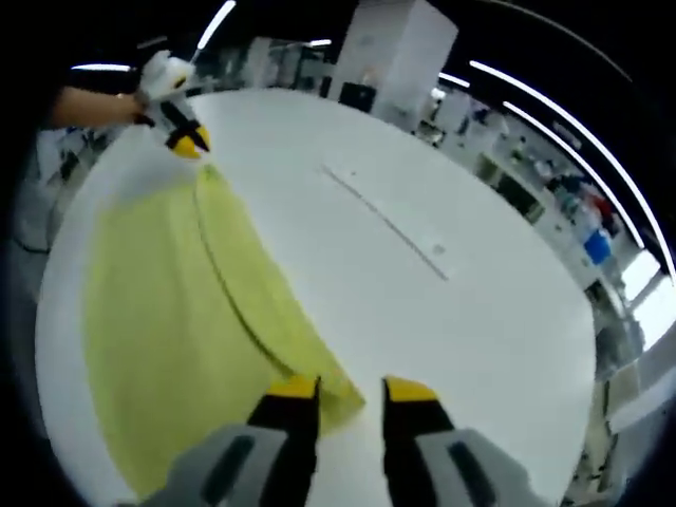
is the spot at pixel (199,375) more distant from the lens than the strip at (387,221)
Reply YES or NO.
NO.
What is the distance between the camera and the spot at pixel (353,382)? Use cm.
I'd say 15.8 cm.
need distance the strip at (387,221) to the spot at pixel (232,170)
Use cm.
approx 26.3 cm
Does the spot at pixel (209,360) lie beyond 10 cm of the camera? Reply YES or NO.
YES.
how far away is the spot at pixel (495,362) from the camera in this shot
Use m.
0.199 m.
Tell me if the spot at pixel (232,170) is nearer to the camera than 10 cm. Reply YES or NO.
NO.
